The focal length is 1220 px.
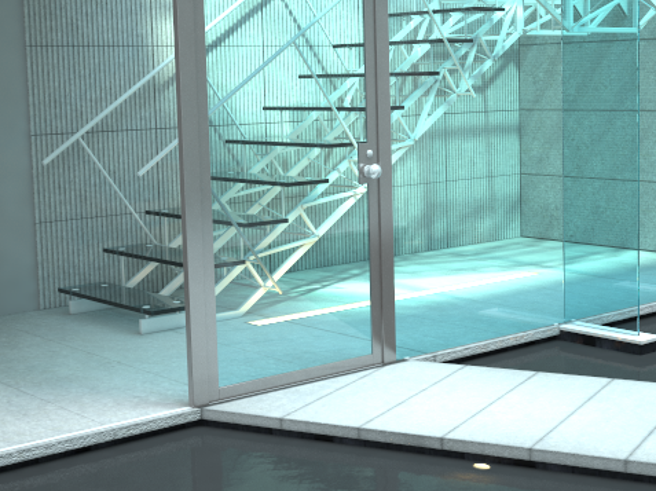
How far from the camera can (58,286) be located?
5.78 meters

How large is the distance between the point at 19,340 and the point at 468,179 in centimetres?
195

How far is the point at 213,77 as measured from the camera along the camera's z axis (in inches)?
152

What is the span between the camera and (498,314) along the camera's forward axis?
479 cm

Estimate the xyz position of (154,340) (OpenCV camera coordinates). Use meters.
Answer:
(-0.70, 0.38, 4.98)

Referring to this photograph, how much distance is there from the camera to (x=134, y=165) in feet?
19.5

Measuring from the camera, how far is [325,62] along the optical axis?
4.14 metres

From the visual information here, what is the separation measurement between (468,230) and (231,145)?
44.6 inches

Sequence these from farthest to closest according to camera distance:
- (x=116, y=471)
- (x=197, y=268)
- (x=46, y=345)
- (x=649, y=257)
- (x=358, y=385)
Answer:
(x=649, y=257) > (x=46, y=345) > (x=358, y=385) > (x=197, y=268) > (x=116, y=471)

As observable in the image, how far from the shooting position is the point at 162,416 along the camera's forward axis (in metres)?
3.86

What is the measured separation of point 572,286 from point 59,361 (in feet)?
6.75

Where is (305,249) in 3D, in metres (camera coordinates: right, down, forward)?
(-0.07, 0.01, 4.17)

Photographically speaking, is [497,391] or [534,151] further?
[534,151]

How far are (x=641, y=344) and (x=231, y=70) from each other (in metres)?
1.94

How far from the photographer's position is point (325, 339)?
167 inches

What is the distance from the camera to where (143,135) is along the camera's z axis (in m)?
5.97

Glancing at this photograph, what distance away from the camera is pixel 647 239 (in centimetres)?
535

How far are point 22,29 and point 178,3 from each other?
203 centimetres

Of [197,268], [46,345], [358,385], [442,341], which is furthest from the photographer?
[46,345]

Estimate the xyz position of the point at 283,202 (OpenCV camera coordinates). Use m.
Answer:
(-0.15, -0.14, 4.09)

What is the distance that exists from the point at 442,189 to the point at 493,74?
1.66 feet

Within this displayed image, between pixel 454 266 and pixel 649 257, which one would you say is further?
pixel 649 257

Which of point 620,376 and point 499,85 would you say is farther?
point 499,85
